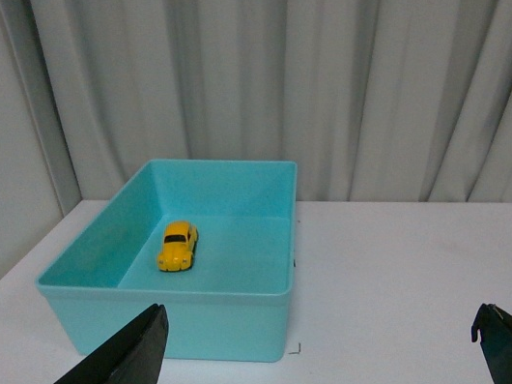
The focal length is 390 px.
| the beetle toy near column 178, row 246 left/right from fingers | left: 0.15 m |
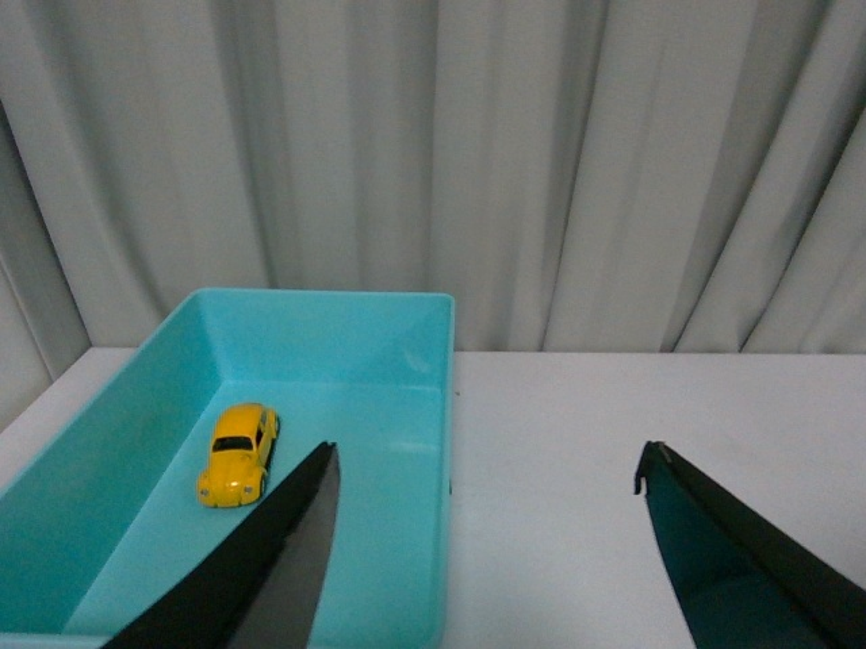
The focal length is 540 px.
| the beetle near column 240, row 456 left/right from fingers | left: 0.15 m |
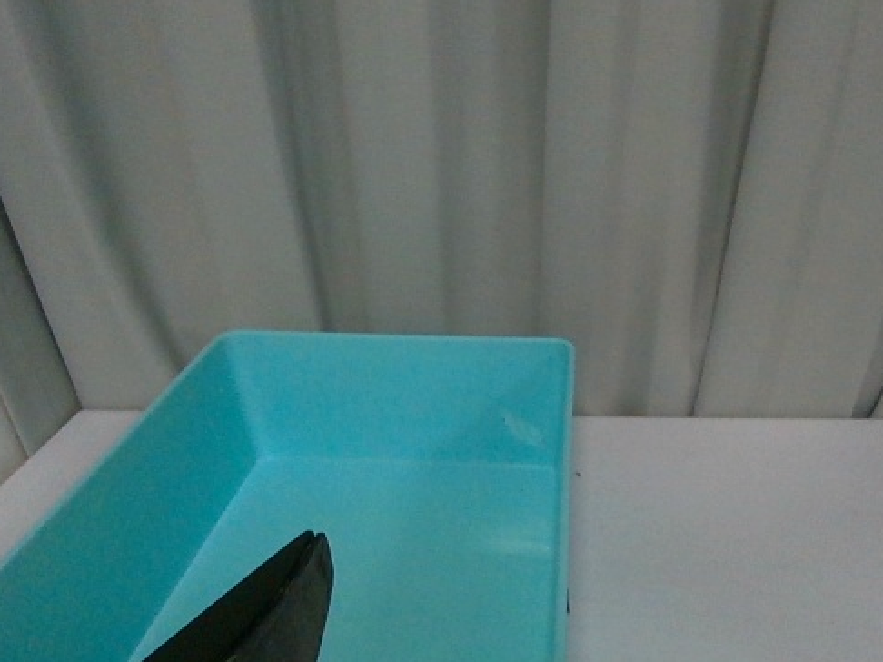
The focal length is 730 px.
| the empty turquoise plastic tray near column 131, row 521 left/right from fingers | left: 0.23 m |
